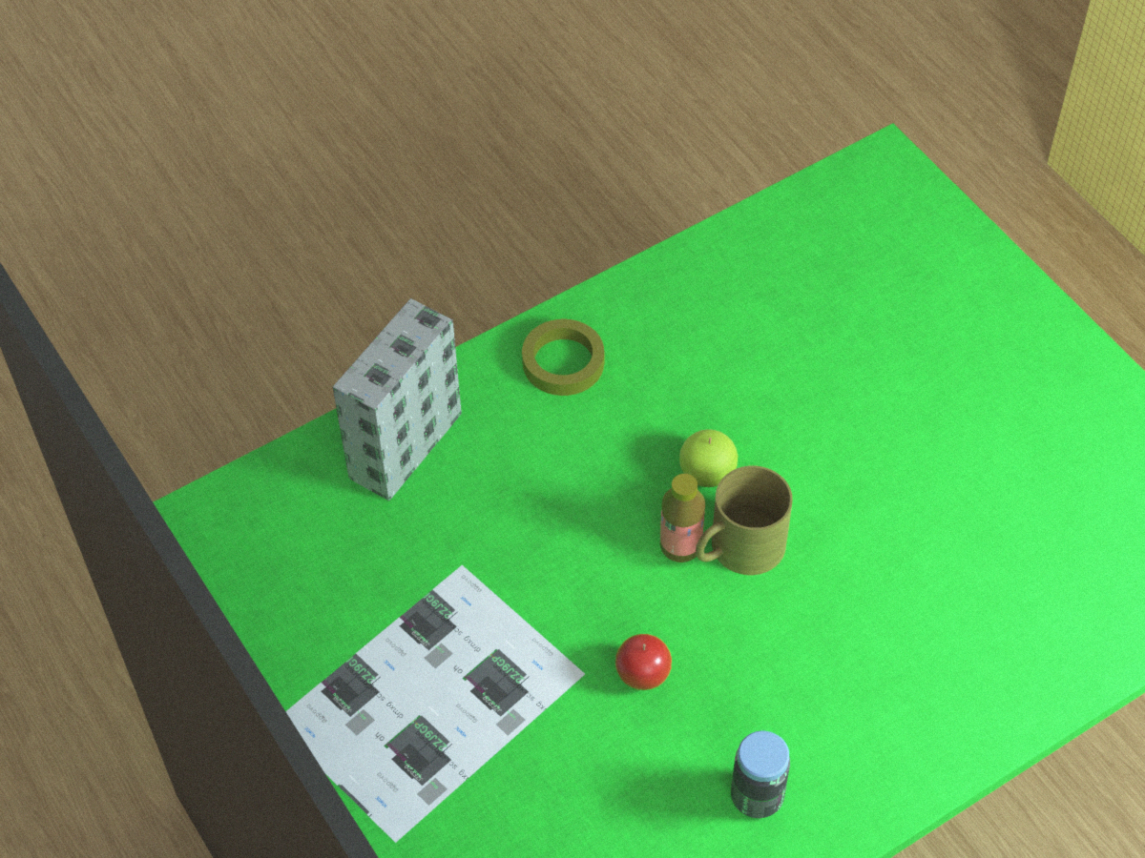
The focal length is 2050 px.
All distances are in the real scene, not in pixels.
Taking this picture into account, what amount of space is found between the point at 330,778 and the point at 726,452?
615 millimetres

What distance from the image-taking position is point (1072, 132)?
12.231 feet

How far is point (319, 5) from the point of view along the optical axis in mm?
4110

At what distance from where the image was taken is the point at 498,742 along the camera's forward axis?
234.2 cm

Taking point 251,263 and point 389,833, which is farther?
point 251,263

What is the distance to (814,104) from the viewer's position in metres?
3.942

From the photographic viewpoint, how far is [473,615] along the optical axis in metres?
2.438

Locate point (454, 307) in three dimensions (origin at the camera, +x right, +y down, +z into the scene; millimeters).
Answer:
(-210, -217, 3665)

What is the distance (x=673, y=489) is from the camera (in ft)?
7.812

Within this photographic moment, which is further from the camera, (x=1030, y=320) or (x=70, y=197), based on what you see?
(x=70, y=197)

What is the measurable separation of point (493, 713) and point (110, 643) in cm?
112.3

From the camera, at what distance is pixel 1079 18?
13.347 ft

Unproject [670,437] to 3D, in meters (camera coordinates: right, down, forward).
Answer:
(0.123, 0.010, 2.583)

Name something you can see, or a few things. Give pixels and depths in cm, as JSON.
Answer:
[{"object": "mug", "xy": [749, 520], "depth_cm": 250.6}]

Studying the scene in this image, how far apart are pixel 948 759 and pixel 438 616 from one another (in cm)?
61.5

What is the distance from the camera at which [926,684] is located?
2.379 m

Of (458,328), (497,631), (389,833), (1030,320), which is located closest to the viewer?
(389,833)

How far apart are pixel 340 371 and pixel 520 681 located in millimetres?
1309
